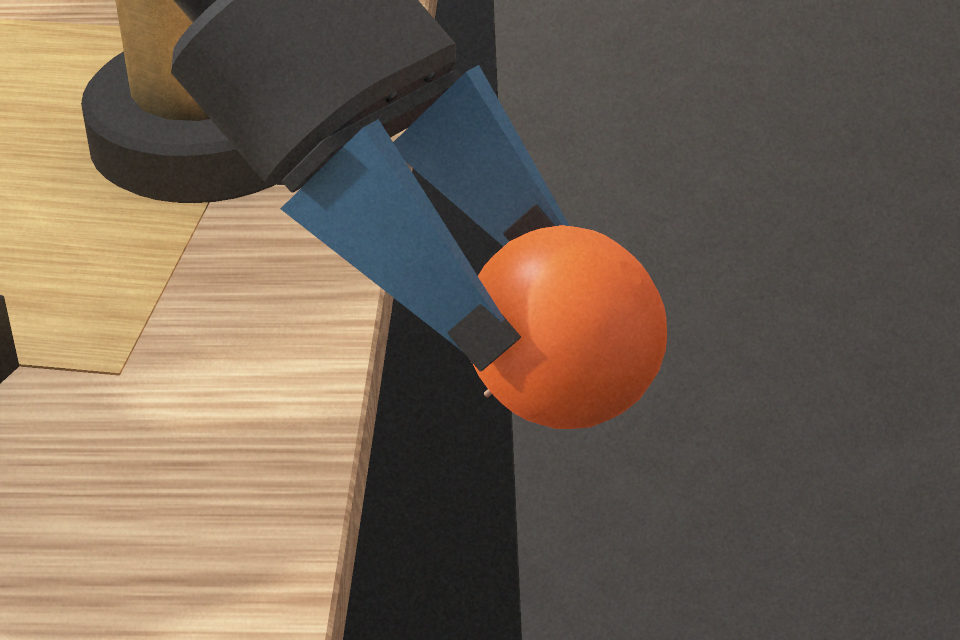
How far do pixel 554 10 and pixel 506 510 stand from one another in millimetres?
1302

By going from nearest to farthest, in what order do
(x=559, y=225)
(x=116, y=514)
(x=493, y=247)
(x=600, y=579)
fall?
(x=559, y=225) → (x=116, y=514) → (x=493, y=247) → (x=600, y=579)

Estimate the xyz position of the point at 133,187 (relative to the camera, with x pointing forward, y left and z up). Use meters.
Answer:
(1.083, 0.175, 0.067)

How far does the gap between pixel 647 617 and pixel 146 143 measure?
3.836 feet

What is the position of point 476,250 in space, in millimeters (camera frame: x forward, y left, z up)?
(1796, 3, 58)

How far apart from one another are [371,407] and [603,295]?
227mm

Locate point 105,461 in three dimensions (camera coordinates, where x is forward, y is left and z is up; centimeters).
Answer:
(92.7, 16.2, -6.1)

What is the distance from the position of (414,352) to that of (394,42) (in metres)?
1.085

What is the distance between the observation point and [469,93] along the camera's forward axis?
82.9cm

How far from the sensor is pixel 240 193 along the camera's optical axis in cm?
108.0

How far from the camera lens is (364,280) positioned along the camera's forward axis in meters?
1.026

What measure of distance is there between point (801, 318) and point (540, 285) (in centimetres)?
176.6

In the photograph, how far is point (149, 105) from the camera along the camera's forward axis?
1.084m

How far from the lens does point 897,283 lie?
254.4 cm

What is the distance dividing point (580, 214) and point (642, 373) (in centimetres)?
191.6

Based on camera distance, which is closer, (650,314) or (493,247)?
(650,314)

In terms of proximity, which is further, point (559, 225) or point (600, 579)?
point (600, 579)

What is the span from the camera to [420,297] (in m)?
0.766

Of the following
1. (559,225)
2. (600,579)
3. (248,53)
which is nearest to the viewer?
(248,53)

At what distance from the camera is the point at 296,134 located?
0.750 meters

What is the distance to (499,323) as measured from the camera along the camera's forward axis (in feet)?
2.492

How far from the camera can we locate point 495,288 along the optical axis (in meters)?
0.776
